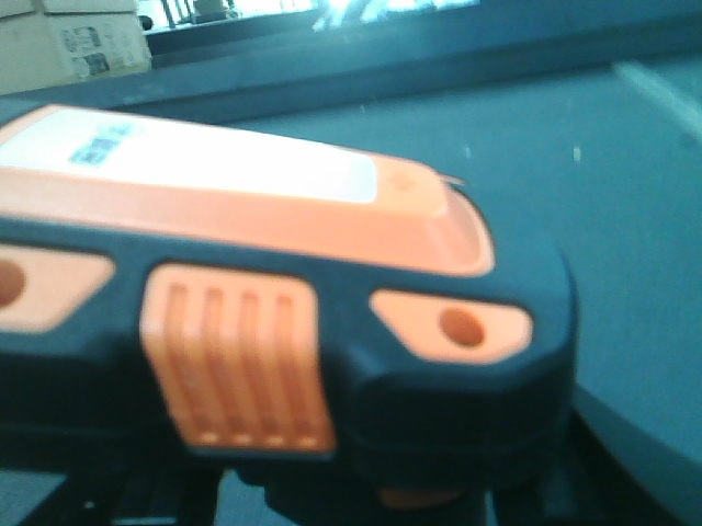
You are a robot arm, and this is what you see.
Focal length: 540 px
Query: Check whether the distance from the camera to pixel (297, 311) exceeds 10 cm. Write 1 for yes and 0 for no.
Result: 0
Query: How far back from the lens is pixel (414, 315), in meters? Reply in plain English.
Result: The camera is separated from pixel (414, 315) by 0.063 m.
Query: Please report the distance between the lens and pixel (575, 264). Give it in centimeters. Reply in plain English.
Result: From the viewpoint of this photo, pixel (575, 264) is 33.7 cm away.
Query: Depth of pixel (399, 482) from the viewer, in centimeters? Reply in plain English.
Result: In this image, the depth of pixel (399, 482) is roughly 6.6 cm.
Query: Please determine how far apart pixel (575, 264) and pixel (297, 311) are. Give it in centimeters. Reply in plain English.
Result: Measured in 3D, the distance from pixel (575, 264) to pixel (297, 311) is 31.2 cm.
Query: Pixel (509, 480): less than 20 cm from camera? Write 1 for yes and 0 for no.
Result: 1
